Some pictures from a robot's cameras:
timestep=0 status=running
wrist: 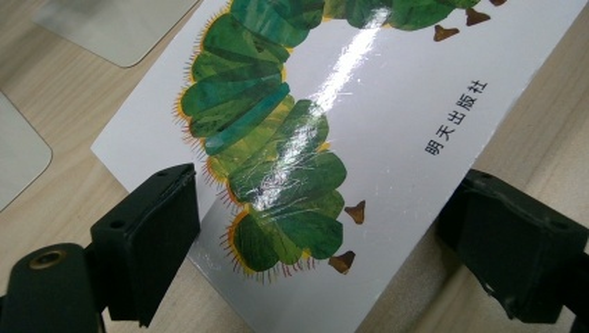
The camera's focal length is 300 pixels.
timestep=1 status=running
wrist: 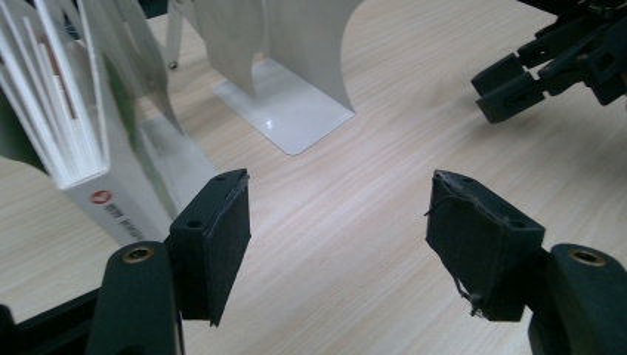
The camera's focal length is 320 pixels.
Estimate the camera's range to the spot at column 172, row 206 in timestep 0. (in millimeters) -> 74
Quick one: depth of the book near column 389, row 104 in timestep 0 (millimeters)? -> 86
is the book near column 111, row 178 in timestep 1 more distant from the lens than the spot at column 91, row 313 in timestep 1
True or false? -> True
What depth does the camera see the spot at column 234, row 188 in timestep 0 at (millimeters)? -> 91
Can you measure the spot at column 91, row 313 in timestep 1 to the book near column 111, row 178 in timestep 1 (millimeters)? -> 62
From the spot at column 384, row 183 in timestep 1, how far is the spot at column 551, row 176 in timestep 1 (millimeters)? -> 147
